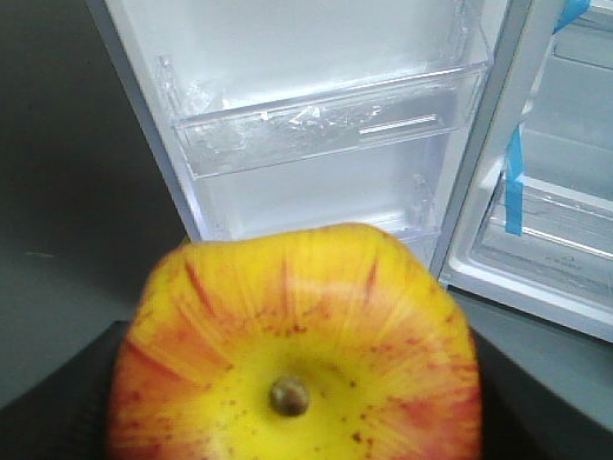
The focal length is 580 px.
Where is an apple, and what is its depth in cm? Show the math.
Pixel: (298, 374)
Edges: (115, 372), (478, 372)
Span in pixels = 478 - 115 = 363 px
Actual span: about 5.7 cm
Distance = focal length * actual span / span in pixels = 580 * 5.7 / 363 = 9.1 cm
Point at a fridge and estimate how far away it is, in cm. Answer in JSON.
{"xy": [473, 106], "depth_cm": 52.8}
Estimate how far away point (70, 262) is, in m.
1.297
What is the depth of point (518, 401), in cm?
8.3
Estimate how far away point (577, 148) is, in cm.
124.3
